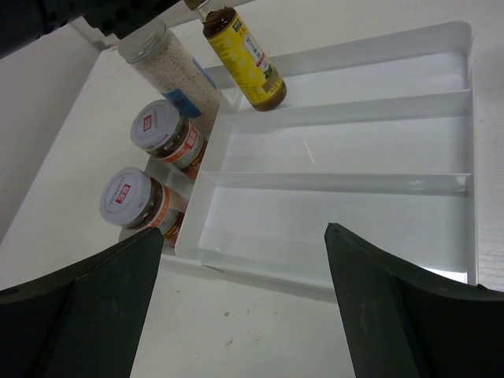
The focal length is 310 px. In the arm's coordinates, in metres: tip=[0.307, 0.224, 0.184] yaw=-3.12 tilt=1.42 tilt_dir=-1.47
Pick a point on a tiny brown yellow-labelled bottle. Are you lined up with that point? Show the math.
Tiny brown yellow-labelled bottle: at (257, 78)
Spot straight below the gripper: (333, 294)
Offset right in the picture ≈ -0.028 m
Offset up in the picture ≈ 0.211 m
Picture right, in the arm's axes = (cos(yaw), sin(yaw)) = (cos(-3.12), sin(-3.12)) = (-1.000, -0.022)
Picture up, in the arm's axes = (-sin(yaw), cos(yaw)) = (0.022, -1.000)
Move = offset right × picture right + offset up × picture up = -0.028 × (-1.000, -0.022) + 0.211 × (0.022, -1.000) = (0.033, -0.210) m
Target = tip + move = (0.307, 0.224) + (0.033, -0.210) = (0.340, 0.014) m
Length of the move = √(0.033² + (-0.210)²) = 0.213 m
Lined up (within 0.02 m)? 0.213 ≥ 0.02, so no
